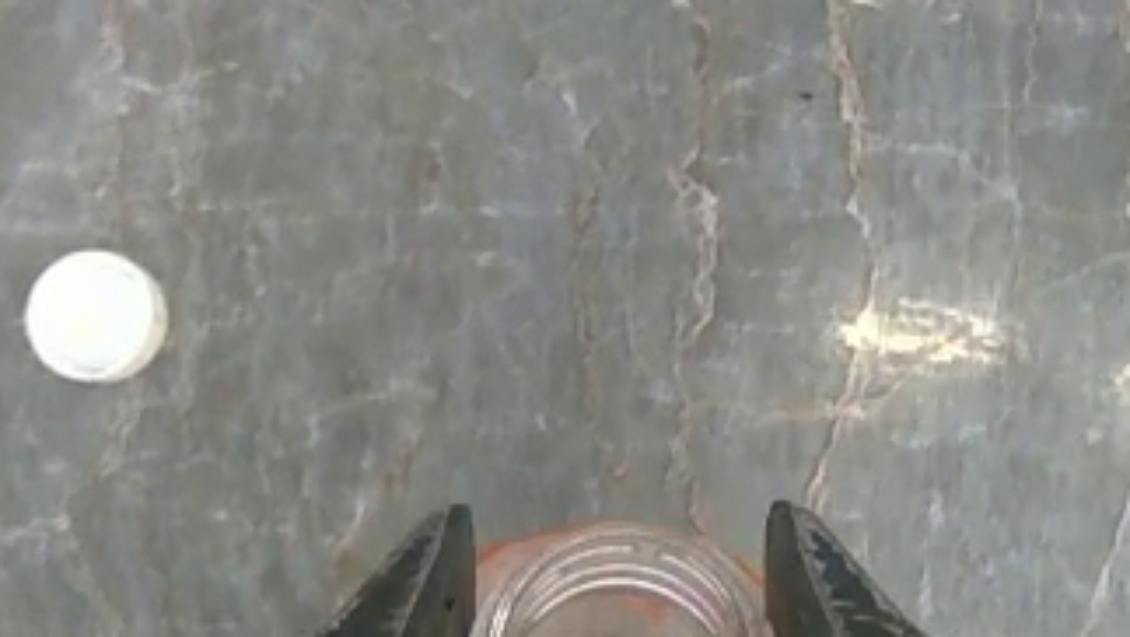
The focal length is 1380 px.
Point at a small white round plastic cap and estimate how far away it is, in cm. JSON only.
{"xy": [99, 320], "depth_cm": 34.3}
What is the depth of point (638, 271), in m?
0.342
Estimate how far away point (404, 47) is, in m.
0.352
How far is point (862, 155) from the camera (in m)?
0.340
